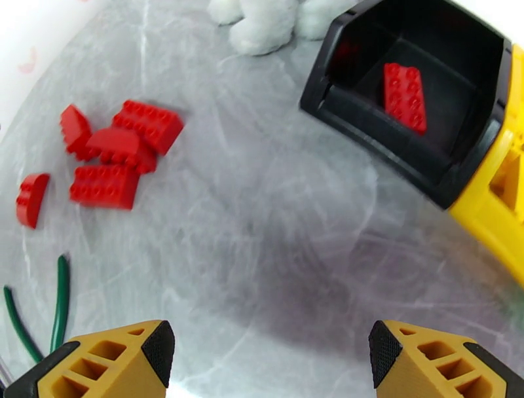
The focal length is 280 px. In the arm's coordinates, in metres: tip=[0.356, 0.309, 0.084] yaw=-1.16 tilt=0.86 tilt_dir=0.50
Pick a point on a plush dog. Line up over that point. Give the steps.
Plush dog: pixel (268, 22)
Going straight down, the gripper lands at: (286, 325)
Offset right in the picture ≈ -0.003 m
Offset up in the picture ≈ 0.228 m
Picture right, in the arm's axes = (cos(yaw), sin(yaw)) = (cos(-1.16), sin(-1.16)) = (0.399, -0.917)
Picture up, in the arm's axes = (-sin(yaw), cos(yaw)) = (0.917, 0.399)
Move = offset right · picture right + offset up · picture up = -0.003 · (0.399, -0.917) + 0.228 · (0.917, 0.399) = (0.208, 0.094) m
Target = tip + move = (0.356, 0.309) + (0.208, 0.094) = (0.564, 0.403) m
Length of the move = √(0.208² + 0.094²) = 0.228 m
Lined up before moving (within 0.02 m)? 0.228 ≥ 0.02, so no
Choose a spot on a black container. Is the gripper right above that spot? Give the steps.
Black container: pixel (461, 57)
Going straight down, the gripper lands at: (286, 325)
Offset right in the picture ≈ 0.185 m
Offset up in the picture ≈ 0.210 m
Picture right, in the arm's axes = (cos(yaw), sin(yaw)) = (cos(-1.16), sin(-1.16)) = (0.399, -0.917)
Picture up, in the arm's axes = (-sin(yaw), cos(yaw)) = (0.917, 0.399)
Move = offset right · picture right + offset up · picture up = 0.185 · (0.399, -0.917) + 0.210 · (0.917, 0.399) = (0.266, -0.086) m
Target = tip + move = (0.356, 0.309) + (0.266, -0.086) = (0.622, 0.223) m
Length of the move = √(0.266² + (-0.086)²) = 0.280 m
Lined up (within 0.02 m)? 0.280 ≥ 0.02, so no
